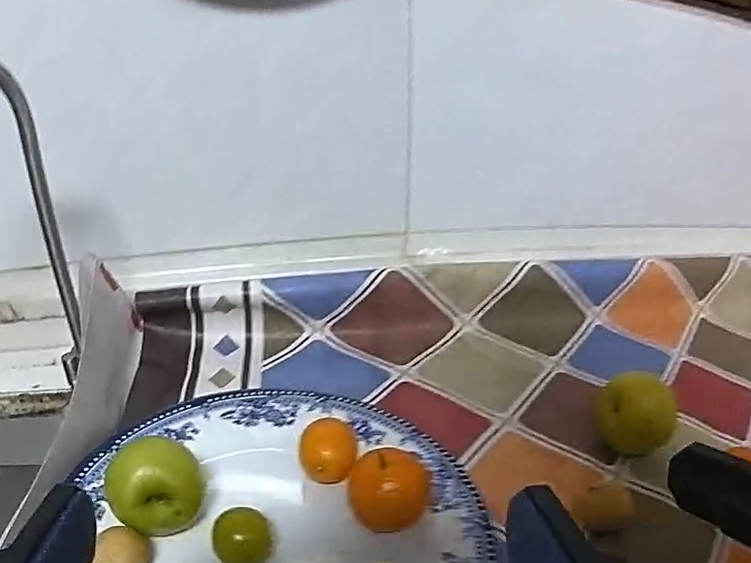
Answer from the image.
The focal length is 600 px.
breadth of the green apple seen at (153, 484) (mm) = 48
